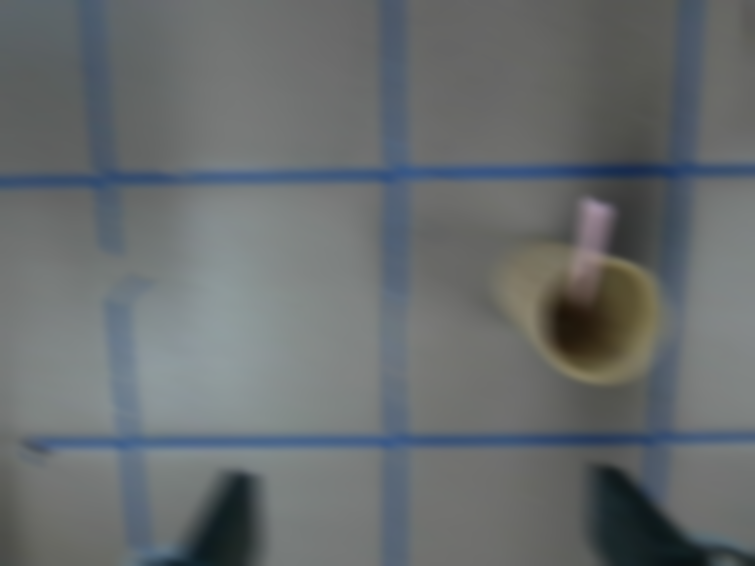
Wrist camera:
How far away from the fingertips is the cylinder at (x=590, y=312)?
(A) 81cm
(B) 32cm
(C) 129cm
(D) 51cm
(B)

